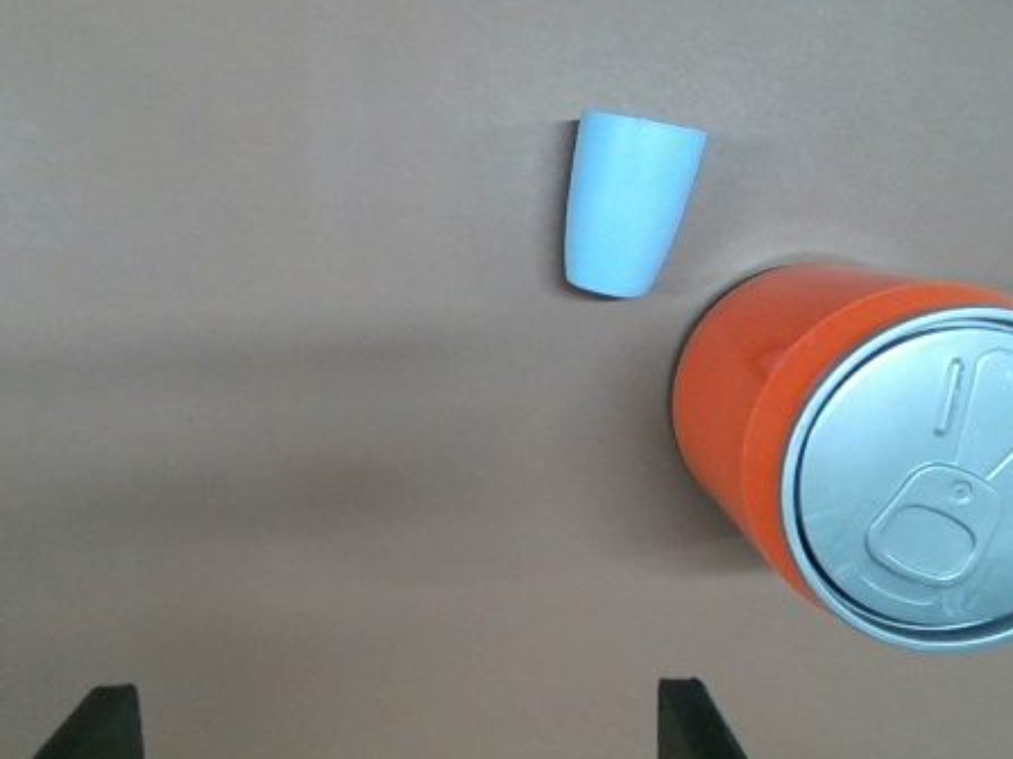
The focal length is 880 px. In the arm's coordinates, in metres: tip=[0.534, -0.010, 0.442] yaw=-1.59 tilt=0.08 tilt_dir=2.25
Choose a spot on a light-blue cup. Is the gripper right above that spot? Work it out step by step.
Light-blue cup: pixel (637, 166)
Going straight down, the gripper lands at: (475, 353)
Error right in the image ≈ 0.102 m
Error up in the image ≈ 0.122 m
Image right, in the arm's axes = (cos(yaw), sin(yaw)) = (cos(-1.59), sin(-1.59)) = (-0.019, -1.000)
Image up, in the arm's axes = (-sin(yaw), cos(yaw)) = (1.000, -0.019)
Move = error right × image right + error up × image up = 0.102 × (-0.019, -1.000) + 0.122 × (1.000, -0.019) = (0.120, -0.104) m
New position = tip + move = (0.534, -0.010) + (0.120, -0.104) = (0.654, -0.114) m
Length of the move = √(0.120² + (-0.104)²) = 0.159 m
Lined up (within 0.02 m)? 0.159 ≥ 0.02, so no
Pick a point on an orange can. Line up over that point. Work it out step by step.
Orange can: pixel (923, 449)
Going straight down, the gripper lands at: (475, 353)
Error right in the image ≈ 0.229 m
Error up in the image ≈ -0.026 m
Image right, in the arm's axes = (cos(yaw), sin(yaw)) = (cos(-1.59), sin(-1.59)) = (-0.019, -1.000)
Image up, in the arm's axes = (-sin(yaw), cos(yaw)) = (1.000, -0.019)
Move = error right × image right + error up × image up = 0.229 × (-0.019, -1.000) + (-0.026) × (1.000, -0.019) = (-0.030, -0.229) m
New position = tip + move = (0.534, -0.010) + (-0.030, -0.229) = (0.504, -0.239) m
Length of the move = √((-0.030)² + (-0.229)²) = 0.231 m
Lined up before moving (within 0.02 m)? 0.231 ≥ 0.02, so no
